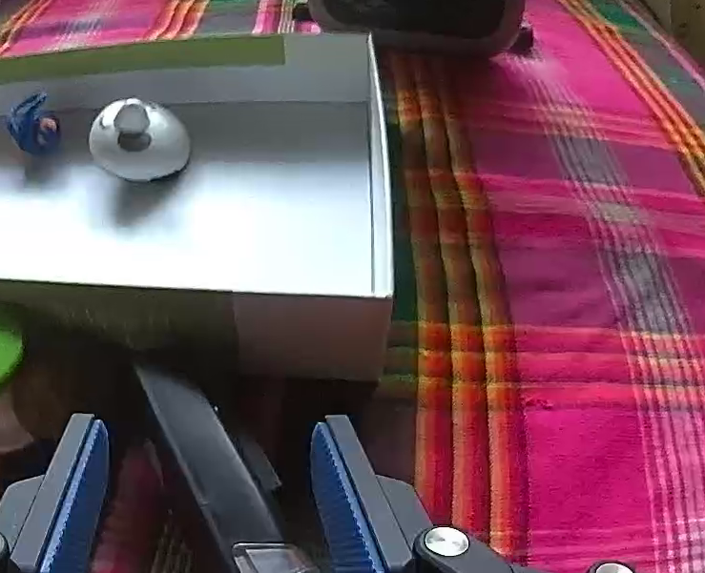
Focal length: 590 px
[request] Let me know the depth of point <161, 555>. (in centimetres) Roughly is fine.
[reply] 13 cm
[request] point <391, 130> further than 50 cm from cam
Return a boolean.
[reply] false
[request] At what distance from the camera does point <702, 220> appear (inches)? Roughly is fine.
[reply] 9 in
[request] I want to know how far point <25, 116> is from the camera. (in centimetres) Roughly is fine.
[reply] 22 cm
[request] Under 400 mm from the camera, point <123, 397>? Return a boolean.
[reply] true
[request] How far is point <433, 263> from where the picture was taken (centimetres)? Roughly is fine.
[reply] 20 cm
